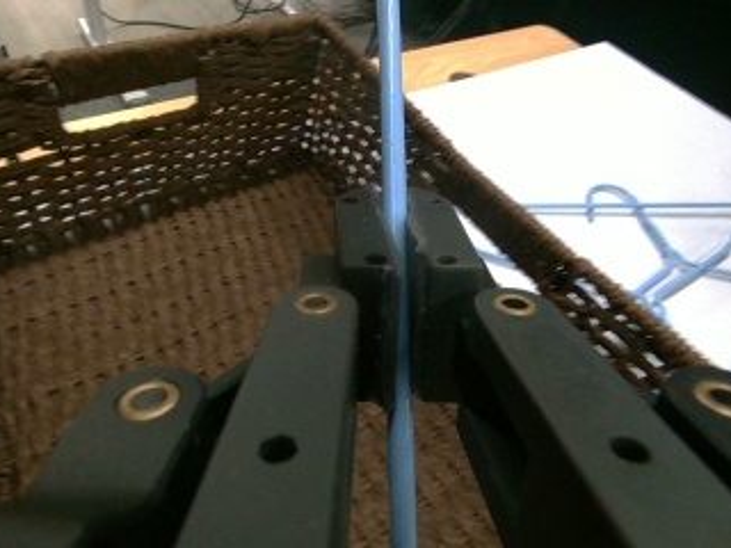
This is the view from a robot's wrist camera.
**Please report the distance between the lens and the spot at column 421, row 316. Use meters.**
The spot at column 421, row 316 sits about 0.091 m away.

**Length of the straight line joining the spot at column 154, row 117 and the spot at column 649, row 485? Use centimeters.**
roughly 32.4 cm

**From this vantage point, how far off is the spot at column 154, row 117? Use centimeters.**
Looks like 30.5 cm.

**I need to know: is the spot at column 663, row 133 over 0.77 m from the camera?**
no

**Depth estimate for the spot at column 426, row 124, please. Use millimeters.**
The spot at column 426, row 124 sits about 281 mm away.

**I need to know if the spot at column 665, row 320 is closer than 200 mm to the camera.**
no

